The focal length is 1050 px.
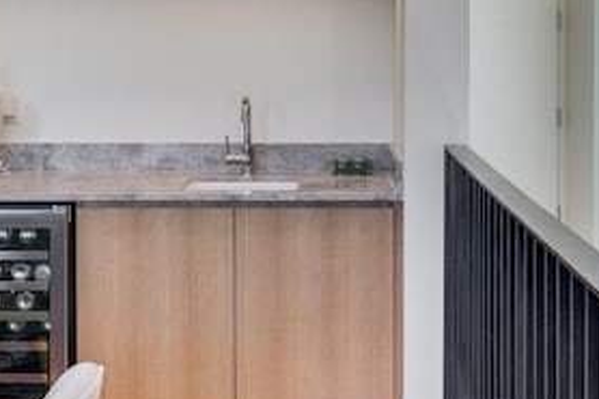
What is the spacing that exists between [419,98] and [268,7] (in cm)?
84

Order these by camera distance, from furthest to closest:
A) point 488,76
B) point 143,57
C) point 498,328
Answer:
point 488,76 → point 143,57 → point 498,328

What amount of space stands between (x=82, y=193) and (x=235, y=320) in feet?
1.90

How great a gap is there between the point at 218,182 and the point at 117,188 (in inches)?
13.5

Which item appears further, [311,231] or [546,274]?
[311,231]

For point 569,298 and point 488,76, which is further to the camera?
point 488,76

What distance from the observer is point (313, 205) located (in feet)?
10.1

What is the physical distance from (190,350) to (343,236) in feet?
1.83

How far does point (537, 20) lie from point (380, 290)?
3088 mm

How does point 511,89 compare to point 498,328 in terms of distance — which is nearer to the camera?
point 498,328

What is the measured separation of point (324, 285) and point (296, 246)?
0.14 meters

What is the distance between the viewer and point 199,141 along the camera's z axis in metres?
3.58

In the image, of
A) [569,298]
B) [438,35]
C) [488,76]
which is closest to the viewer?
[569,298]

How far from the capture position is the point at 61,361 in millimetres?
3093

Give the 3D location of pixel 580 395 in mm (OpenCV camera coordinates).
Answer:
(333, 231, 1263)

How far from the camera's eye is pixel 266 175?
347 cm

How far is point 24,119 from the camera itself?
3.58 metres

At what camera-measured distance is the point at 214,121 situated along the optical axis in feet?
11.7

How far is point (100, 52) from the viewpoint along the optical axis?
3.55m

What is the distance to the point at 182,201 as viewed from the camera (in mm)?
3054

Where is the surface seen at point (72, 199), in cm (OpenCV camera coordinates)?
(-65, 0, 304)

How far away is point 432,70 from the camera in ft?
9.46

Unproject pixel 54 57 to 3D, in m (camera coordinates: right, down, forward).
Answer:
(-0.83, -0.48, 3.56)
